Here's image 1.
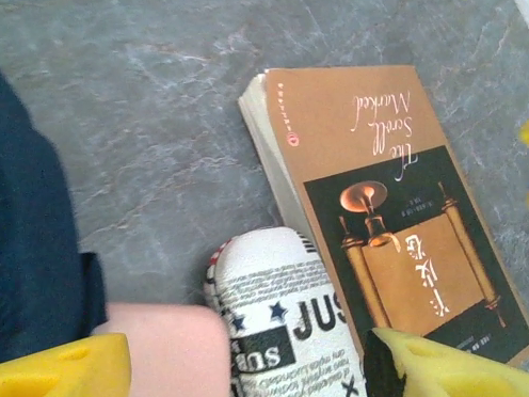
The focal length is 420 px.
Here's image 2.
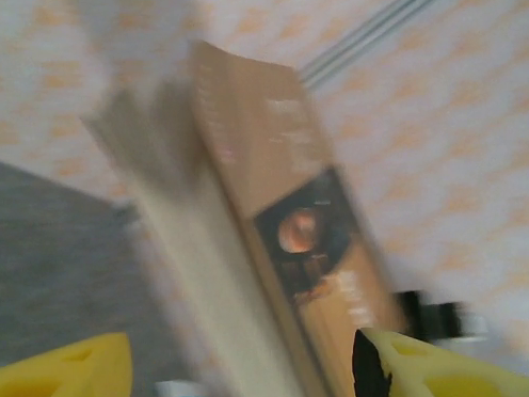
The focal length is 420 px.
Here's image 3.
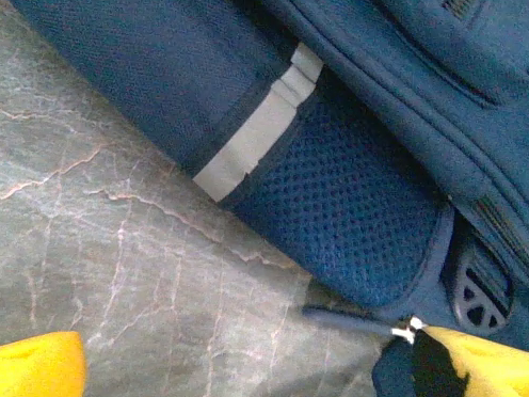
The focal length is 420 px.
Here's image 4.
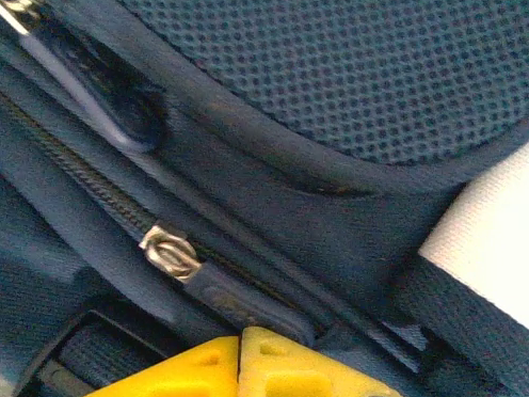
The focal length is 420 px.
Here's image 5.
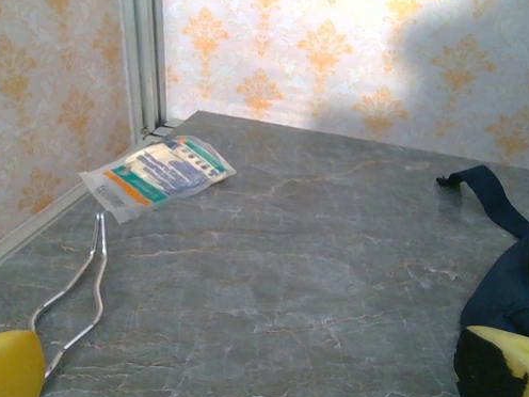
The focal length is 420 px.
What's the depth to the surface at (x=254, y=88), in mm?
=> 518mm
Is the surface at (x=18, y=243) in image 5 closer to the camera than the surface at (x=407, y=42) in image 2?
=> yes
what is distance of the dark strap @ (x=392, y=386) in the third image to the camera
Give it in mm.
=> 163mm
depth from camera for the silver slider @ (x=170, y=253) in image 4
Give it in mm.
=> 85mm
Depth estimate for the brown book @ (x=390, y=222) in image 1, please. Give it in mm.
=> 252mm
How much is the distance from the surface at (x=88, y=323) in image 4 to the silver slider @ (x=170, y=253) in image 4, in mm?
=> 24mm
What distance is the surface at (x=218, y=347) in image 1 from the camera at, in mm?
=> 172mm
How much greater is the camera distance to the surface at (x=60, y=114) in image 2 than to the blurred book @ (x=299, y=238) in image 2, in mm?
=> 394mm
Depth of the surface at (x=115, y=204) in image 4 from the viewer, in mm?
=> 86mm
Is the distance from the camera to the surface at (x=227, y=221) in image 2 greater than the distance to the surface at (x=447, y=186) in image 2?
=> no
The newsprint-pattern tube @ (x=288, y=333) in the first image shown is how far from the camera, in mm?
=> 184mm
